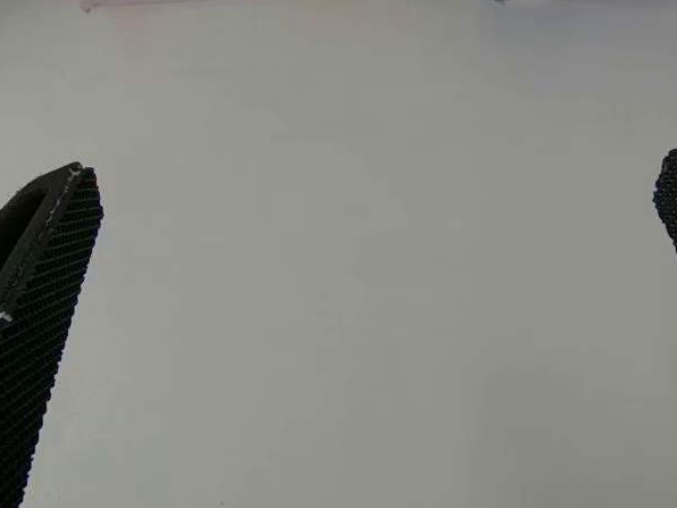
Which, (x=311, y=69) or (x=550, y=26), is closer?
(x=311, y=69)

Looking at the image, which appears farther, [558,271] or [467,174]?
[467,174]

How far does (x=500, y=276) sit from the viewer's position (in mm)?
311

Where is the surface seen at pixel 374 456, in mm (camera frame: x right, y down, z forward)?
(12, 67, 249)

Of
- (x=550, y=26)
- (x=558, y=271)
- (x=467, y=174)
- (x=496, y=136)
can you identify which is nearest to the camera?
(x=558, y=271)

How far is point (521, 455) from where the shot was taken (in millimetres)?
248

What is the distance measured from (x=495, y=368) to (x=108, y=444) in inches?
5.50

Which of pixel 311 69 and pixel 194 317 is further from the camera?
pixel 311 69

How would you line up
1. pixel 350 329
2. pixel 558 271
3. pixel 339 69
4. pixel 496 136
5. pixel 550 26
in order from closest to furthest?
1. pixel 350 329
2. pixel 558 271
3. pixel 496 136
4. pixel 339 69
5. pixel 550 26

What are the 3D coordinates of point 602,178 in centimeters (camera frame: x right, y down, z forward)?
(12.7, -3.6, 35.8)

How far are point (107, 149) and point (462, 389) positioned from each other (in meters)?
0.232

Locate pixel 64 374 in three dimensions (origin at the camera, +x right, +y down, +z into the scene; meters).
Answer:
(-0.103, 0.045, 0.279)

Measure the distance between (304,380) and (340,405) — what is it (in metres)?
0.017

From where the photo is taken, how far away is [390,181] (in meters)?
0.362

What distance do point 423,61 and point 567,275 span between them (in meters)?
0.194

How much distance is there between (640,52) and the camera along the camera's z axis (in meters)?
0.452

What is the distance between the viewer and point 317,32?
0.485m

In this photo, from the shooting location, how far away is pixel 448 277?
0.311 metres

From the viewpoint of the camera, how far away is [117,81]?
1.465 ft

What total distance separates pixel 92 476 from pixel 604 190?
0.833 ft

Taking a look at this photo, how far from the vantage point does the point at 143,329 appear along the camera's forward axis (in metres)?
0.295

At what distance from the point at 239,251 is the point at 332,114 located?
119 millimetres

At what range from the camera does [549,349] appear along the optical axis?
28.1 centimetres
